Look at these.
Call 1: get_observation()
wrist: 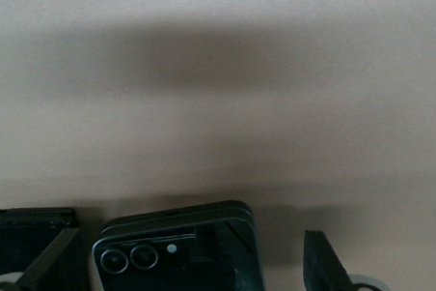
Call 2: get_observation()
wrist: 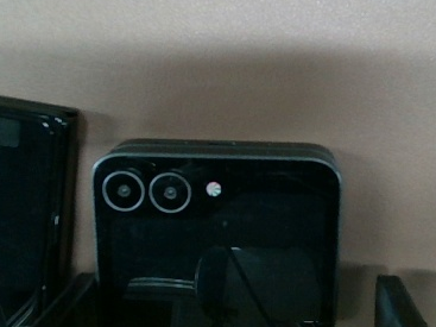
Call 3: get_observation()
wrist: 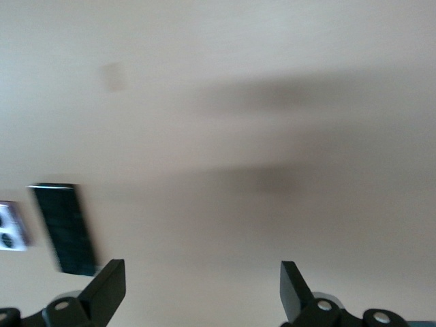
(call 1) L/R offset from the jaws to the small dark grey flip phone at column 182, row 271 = 0.2 inches to the left
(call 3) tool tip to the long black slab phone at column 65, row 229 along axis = 9.0 inches
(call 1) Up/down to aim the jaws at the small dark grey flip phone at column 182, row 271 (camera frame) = down
